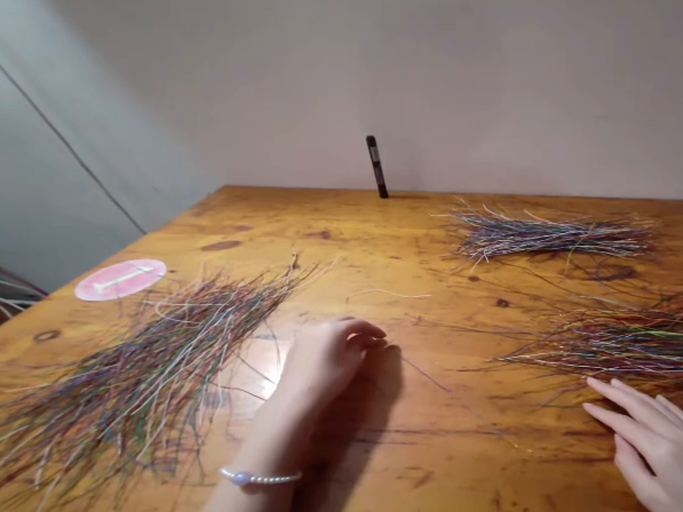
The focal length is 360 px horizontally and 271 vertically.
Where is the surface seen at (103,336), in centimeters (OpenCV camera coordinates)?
(-25.5, 12.2, 49.0)

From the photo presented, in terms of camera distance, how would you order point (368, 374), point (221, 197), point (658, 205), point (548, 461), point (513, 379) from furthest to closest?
point (221, 197), point (658, 205), point (368, 374), point (513, 379), point (548, 461)

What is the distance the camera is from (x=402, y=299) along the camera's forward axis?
0.437 m

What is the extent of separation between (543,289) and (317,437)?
1.032 ft

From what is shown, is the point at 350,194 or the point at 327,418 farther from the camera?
the point at 350,194

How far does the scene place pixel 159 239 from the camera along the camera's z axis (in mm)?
694

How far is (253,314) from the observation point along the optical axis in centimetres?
46.9

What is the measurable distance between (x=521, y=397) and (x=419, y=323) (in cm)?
14.7

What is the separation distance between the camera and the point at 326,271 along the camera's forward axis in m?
0.523

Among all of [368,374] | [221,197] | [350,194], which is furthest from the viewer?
[221,197]

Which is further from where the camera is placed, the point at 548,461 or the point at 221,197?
the point at 221,197

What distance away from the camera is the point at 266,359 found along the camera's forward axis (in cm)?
40.3

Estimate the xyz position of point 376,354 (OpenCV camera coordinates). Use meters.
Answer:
(0.035, 0.136, 0.373)

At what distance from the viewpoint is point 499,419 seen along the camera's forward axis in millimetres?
277

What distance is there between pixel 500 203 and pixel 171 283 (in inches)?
20.60

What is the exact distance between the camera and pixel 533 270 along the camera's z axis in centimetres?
42.9

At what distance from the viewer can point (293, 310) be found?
0.461 metres

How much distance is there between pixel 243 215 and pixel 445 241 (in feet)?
1.229

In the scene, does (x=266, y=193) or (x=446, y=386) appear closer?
(x=446, y=386)

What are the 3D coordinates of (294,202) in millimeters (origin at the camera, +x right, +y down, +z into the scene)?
(-81, -132, 739)

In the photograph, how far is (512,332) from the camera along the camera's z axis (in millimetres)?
353

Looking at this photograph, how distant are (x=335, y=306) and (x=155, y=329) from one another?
0.194m

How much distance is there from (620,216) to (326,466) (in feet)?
1.900
